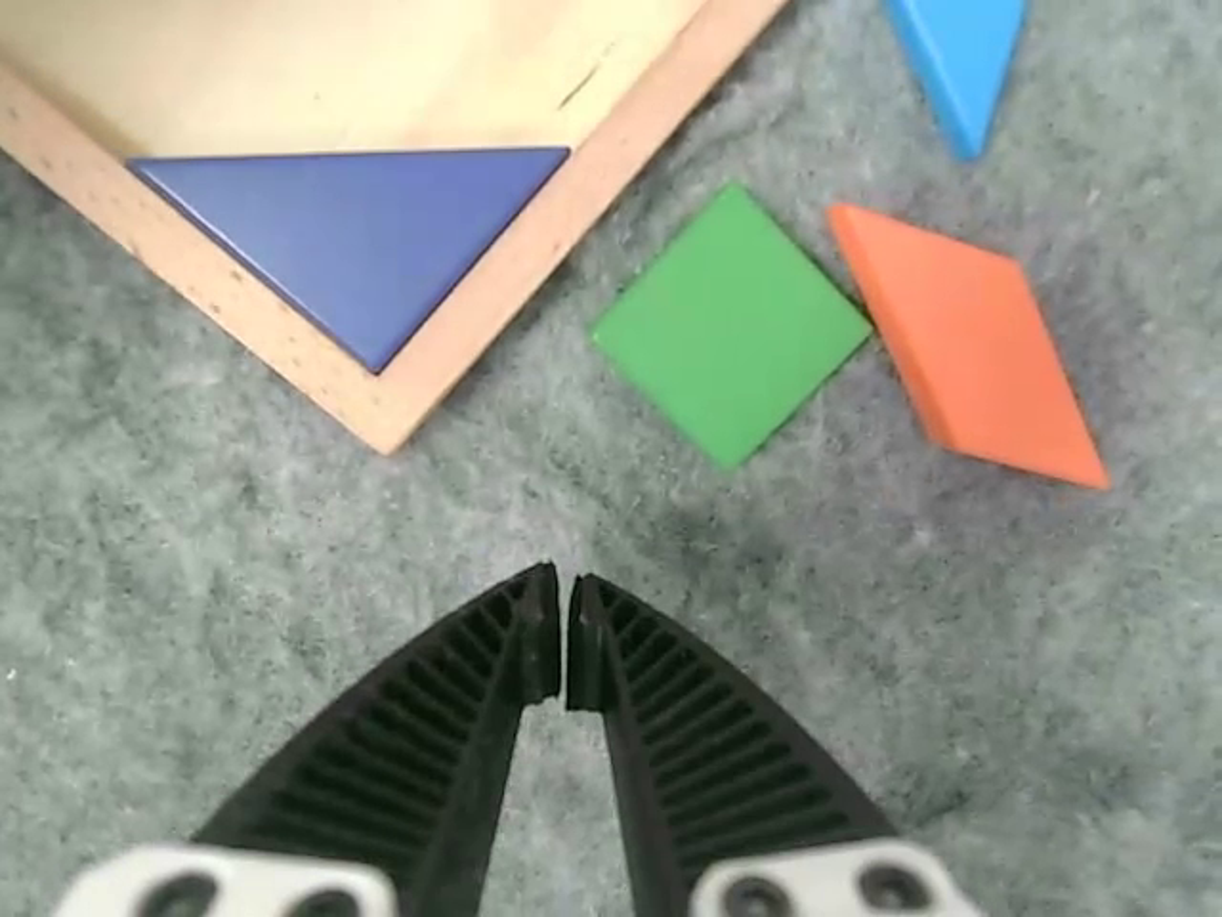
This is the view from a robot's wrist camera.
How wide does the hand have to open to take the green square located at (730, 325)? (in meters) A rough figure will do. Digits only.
0.04
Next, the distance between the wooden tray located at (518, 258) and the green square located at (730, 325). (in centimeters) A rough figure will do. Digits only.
4
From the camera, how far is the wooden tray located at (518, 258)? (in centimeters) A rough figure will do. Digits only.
14
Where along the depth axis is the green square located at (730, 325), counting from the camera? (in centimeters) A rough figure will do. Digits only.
15
